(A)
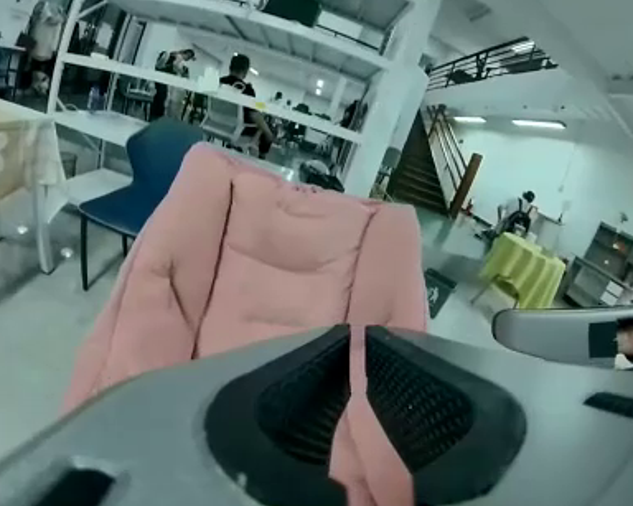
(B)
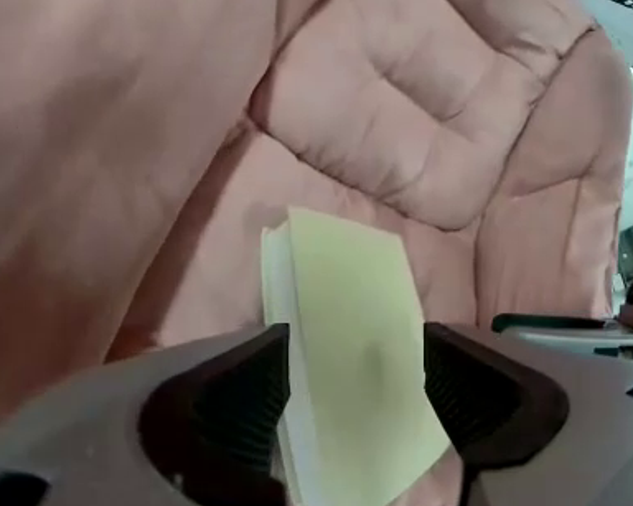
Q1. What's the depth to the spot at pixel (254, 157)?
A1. 21.4 cm

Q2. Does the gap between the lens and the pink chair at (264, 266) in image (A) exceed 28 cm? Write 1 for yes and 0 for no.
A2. 1

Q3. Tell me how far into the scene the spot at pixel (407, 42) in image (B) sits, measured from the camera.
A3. 20.2 cm

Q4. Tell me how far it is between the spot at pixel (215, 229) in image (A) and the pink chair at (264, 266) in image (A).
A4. 14.5 cm

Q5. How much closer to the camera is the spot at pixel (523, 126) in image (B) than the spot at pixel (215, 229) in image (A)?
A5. 30.3 cm

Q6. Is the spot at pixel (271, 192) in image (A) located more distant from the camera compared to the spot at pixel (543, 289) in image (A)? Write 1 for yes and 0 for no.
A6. 0

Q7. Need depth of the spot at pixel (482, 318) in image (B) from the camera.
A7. 27.3 cm

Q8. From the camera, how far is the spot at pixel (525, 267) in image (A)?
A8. 148.3 cm

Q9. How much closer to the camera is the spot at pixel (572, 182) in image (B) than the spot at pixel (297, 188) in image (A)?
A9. 40.0 cm

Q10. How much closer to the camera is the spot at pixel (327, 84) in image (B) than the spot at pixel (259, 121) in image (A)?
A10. 187.3 cm

